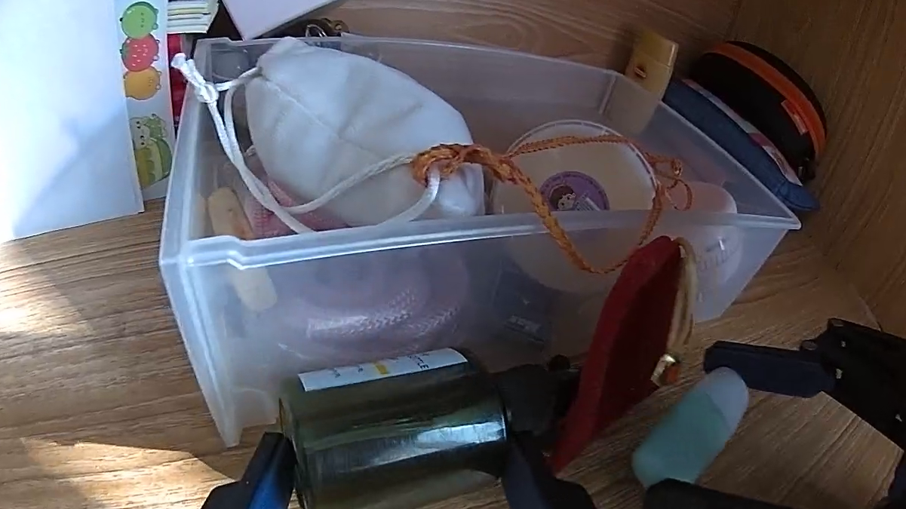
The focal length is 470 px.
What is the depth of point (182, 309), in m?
0.09
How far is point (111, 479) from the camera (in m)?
0.12
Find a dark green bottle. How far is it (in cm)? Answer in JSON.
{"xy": [397, 434], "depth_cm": 10.3}
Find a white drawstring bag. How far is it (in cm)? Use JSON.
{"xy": [338, 124], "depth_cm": 11.3}
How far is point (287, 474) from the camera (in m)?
0.11
